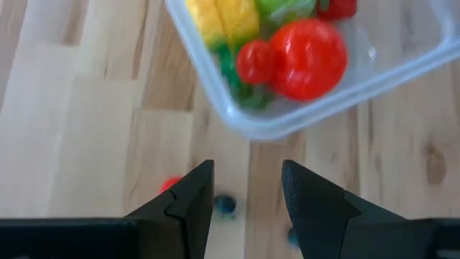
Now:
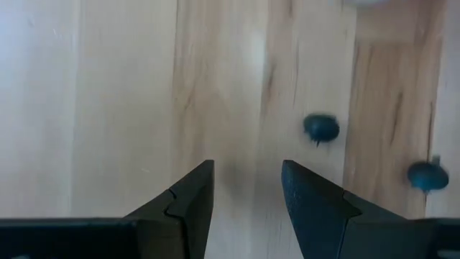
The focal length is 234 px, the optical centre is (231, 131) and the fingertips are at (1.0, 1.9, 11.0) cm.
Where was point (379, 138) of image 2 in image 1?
[269, 207]
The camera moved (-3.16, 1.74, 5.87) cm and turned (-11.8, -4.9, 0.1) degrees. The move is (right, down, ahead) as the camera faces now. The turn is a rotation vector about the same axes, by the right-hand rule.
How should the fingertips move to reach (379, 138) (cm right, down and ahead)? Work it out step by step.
Same point in image 1: (269, 207)
Lens distortion: small
Without the rotation = (269, 207) rotated by (11.8, 4.9, -0.1) degrees = (288, 157)
Parallax in x = 288 - 379 = -91 px
Pixels from centre = 288 - 231 = 57 px
Depth = (focal length · move right - pixels from centre · move ahead) / parallax = (234 · (-3.16) - 57 · 5.87) / (-91) = (-739.44 - 334.59) / (-91) = -1074.03 / (-91) = 11.8 cm
Right of the camera = (x - centre x) · depth / focal length = (379 - 231) · 11.8 / 234 = 7.5 cm
Down from the camera = (y - centre y) · depth / focal length = (138 - 131) · 11.8 / 234 = 0.4 cm
Offset = (right, down, depth) - fingertips = (7.5, 0.4, 11.8) - (1.0, 1.9, 11.0) = (6.5, -1.5, 0.8) cm
Between the fingers? no
